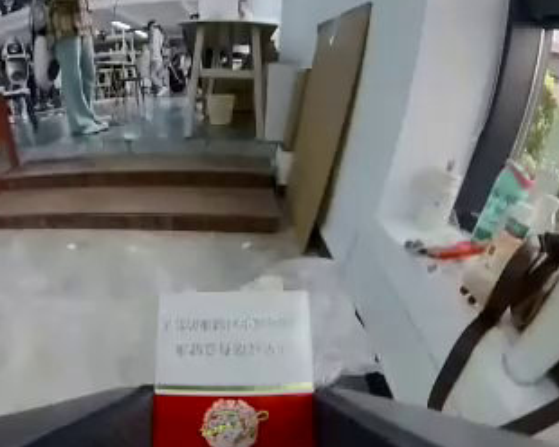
Which one is less deep in the scene, the box @ (231,345) or the point at (410,258)?
a: the box @ (231,345)
b: the point at (410,258)

a: the box @ (231,345)

Checking: how far is the point at (428,98) from the box @ (231,345)?
a: 15 centimeters
b: 33 centimeters
c: 71 centimeters
d: 7 centimeters

c: 71 centimeters

Answer this for the image: the point at (251,392) closer to the camera than the point at (428,98)?
a: Yes
b: No

a: Yes

How far is the point at (262,197) from me, looking through this camera?
a: 403 centimeters
b: 670 centimeters
c: 146 centimeters
d: 243 centimeters

c: 146 centimeters

How much extra distance from the camera does the point at (289,134) have compared with the point at (437,125)?
a: 100 centimeters
b: 843 centimeters
c: 414 centimeters
d: 203 centimeters

a: 100 centimeters

What's the range from the camera to the point at (47,181)?
a: 187 centimeters
b: 129 centimeters

b: 129 centimeters

How far from the point at (289,134) is the point at (437,125)?
a: 75 centimeters
b: 109 centimeters
c: 51 centimeters

b: 109 centimeters

